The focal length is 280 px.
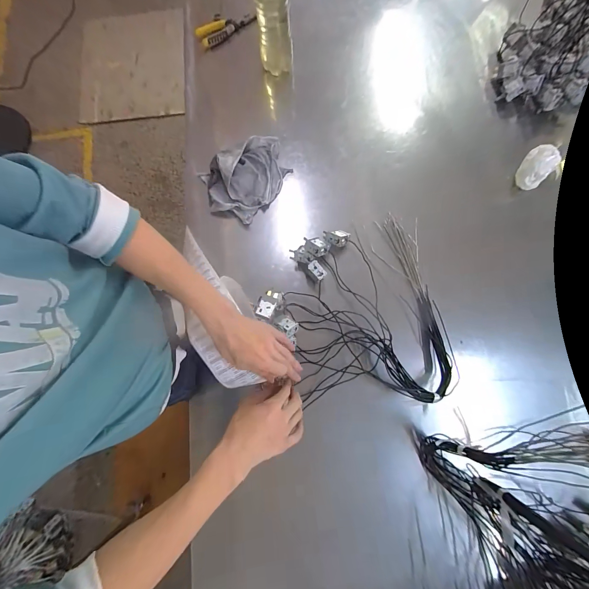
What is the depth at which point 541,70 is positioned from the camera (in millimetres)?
699

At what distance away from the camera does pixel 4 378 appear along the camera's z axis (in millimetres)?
195

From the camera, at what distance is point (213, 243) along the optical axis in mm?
658

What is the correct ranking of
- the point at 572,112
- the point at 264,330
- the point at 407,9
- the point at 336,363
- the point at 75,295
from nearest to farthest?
1. the point at 75,295
2. the point at 264,330
3. the point at 336,363
4. the point at 572,112
5. the point at 407,9

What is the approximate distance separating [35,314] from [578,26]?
3.820 ft

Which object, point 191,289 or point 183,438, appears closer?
point 191,289

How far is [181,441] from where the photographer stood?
1.330 meters

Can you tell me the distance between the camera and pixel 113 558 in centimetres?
31.4

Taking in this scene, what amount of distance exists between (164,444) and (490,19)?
76.86 inches

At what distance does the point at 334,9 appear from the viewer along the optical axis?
0.809 meters

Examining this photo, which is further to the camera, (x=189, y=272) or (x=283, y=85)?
(x=283, y=85)

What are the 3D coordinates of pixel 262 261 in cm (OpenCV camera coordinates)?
(-7.2, -7.4, 63.4)

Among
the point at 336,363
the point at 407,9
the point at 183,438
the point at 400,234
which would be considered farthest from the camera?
the point at 183,438

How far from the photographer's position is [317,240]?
0.599 metres

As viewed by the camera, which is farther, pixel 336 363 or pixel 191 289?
pixel 336 363

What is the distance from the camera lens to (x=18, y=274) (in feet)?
0.739

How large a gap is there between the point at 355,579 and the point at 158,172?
1.826 m

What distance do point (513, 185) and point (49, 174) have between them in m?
0.881

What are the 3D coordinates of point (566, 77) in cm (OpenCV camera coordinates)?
(65.8, -52.4, 68.3)

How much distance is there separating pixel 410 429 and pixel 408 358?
0.146 m

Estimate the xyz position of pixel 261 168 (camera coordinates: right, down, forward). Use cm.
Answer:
(-7.7, -29.5, 66.1)

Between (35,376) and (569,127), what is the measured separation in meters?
1.158

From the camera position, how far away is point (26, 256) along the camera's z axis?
0.241m
